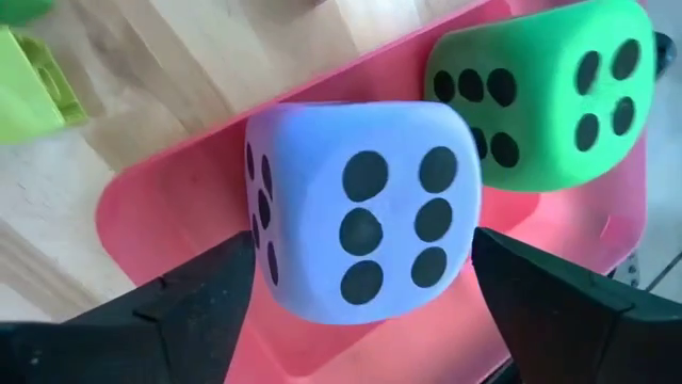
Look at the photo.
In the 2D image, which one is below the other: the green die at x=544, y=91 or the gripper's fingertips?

The gripper's fingertips.

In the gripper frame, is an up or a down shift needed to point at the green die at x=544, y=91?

Up.

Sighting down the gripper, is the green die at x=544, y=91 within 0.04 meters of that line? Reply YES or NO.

NO.

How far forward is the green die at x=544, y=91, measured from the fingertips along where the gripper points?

4 centimeters.

